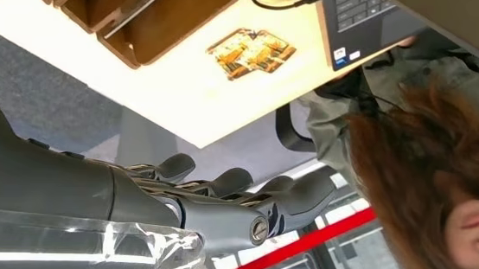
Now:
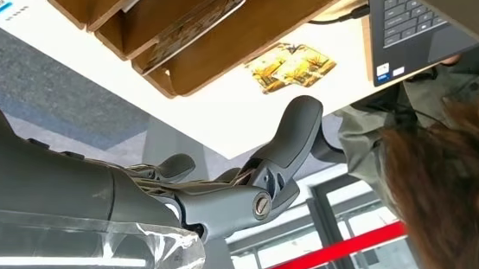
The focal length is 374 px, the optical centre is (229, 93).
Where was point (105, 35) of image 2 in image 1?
[71, 9]
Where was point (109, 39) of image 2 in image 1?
[74, 12]
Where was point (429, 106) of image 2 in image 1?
[387, 92]
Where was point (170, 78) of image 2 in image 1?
[134, 51]
